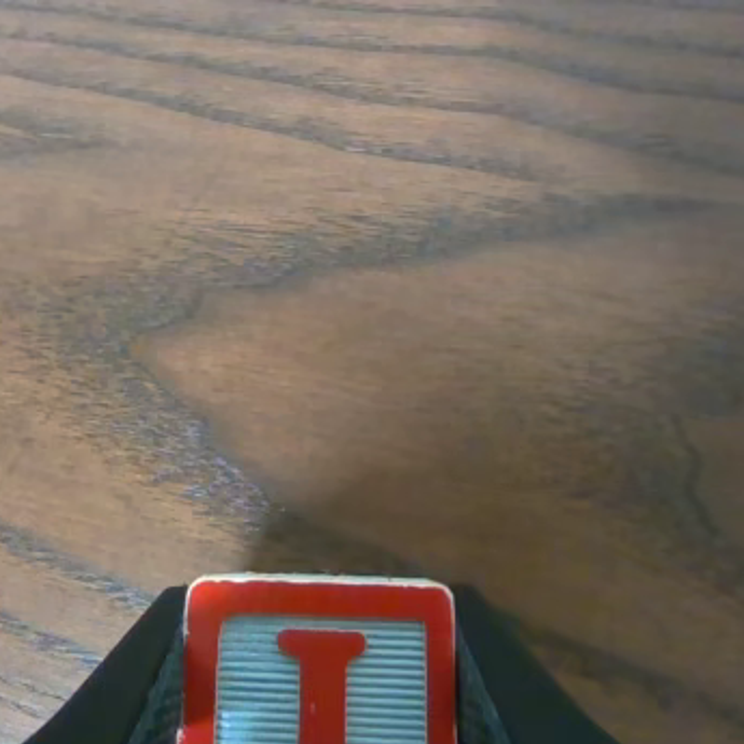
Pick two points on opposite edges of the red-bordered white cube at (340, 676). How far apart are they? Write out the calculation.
Actual size ≈ 2.9 cm
Opposite edges: (186, 676), (453, 676)
Size in pixels = 453 - 186 = 267 px
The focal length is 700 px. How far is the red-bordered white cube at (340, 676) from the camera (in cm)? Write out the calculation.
Distance = focal length · actual size / size in pixels = 700 · 2.9 / 267 = 7.6 cm
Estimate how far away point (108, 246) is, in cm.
13.2
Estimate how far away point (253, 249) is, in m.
0.126
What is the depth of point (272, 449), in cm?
11.6
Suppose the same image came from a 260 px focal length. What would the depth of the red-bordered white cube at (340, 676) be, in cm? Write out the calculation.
Distance = focal length · actual size / size in pixels = 260 · 2.9 / 267 = 2.8 cm
